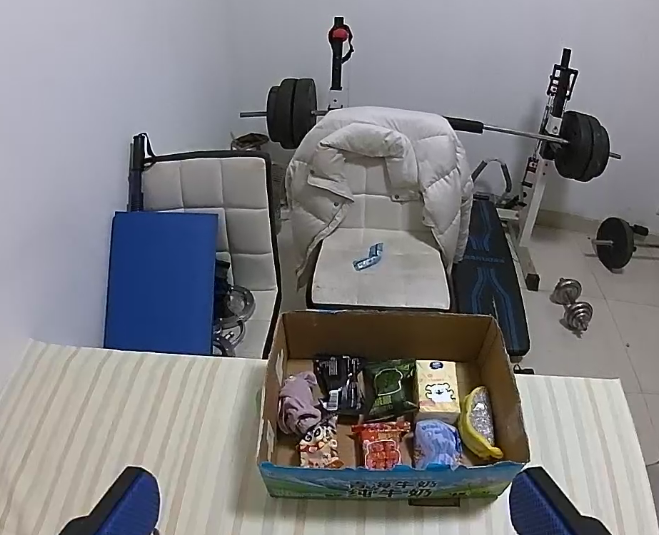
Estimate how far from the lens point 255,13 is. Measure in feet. I'd estimate 5.7 feet.
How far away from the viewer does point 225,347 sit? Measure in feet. Approximately 3.5 feet.
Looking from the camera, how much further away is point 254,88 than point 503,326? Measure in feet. Point 254,88 is 1.4 feet farther back.
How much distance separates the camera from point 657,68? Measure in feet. 5.3 feet, roughly.
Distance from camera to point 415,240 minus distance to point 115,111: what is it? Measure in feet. Estimated 1.5 feet.
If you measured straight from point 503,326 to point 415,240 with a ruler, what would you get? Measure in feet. Best guess: 1.6 feet.
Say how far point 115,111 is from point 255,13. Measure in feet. Looks like 3.6 feet.
